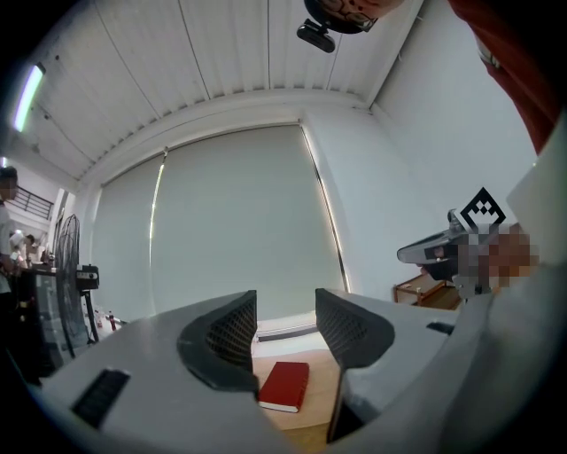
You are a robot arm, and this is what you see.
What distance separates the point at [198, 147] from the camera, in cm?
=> Roughly 127.7 cm.
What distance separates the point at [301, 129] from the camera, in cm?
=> Roughly 139.5 cm.
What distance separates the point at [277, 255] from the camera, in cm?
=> Roughly 105.1 cm.
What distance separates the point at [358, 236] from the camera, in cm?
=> Roughly 91.1 cm.
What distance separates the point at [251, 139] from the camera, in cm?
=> Roughly 132.1 cm.
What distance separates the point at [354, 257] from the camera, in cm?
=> Roughly 90.4 cm.
